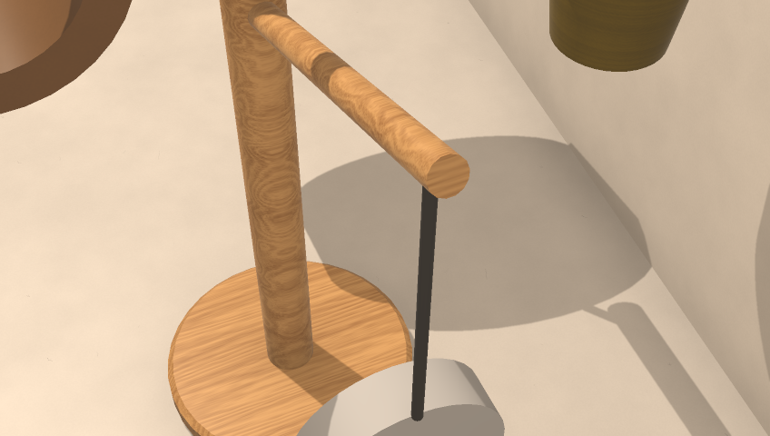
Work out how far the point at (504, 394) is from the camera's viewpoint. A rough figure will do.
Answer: 0.50m.
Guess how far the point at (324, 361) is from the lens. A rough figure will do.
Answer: 0.49m.
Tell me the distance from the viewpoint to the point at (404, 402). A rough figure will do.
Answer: 0.31m.
